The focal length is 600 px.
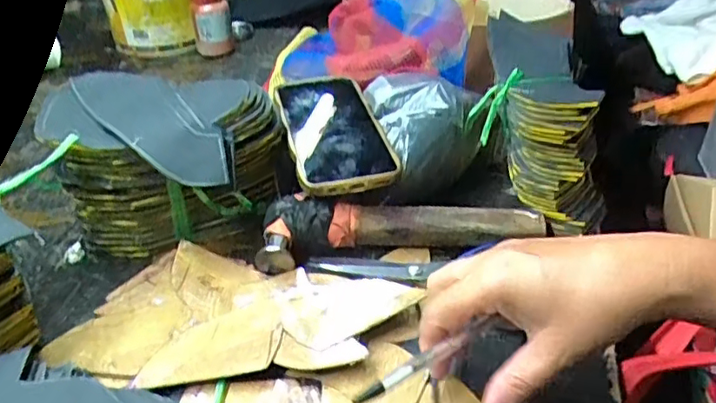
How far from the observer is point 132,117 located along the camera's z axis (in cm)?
47.7

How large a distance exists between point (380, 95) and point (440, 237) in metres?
0.159

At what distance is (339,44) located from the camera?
2.555 ft

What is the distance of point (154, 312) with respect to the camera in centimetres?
42.9

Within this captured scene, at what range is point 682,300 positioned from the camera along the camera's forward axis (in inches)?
11.96

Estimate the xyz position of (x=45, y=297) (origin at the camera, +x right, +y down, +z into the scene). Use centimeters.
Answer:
(-24.0, 7.4, 46.2)

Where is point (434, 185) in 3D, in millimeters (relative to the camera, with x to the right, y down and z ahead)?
(68, -14, 535)

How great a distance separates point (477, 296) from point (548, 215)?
180 millimetres

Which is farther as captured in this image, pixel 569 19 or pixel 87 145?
pixel 569 19

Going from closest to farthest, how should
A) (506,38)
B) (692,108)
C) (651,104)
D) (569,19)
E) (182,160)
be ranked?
(182,160), (506,38), (569,19), (692,108), (651,104)

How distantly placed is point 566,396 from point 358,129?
271mm

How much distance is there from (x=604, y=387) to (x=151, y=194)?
0.352 metres

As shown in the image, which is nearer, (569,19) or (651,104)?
(569,19)

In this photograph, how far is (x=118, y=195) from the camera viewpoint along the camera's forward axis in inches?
18.43

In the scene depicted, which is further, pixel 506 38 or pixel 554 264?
pixel 506 38

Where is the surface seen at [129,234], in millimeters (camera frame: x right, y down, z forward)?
(-186, 27, 487)

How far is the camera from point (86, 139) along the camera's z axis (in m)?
0.454

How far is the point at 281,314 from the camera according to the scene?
0.414 meters

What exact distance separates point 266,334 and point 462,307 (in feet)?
0.461

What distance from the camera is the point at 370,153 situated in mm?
501

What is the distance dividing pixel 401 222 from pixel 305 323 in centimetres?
11.3

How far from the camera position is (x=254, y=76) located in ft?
2.518

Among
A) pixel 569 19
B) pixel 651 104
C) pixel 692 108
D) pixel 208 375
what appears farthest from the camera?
pixel 651 104
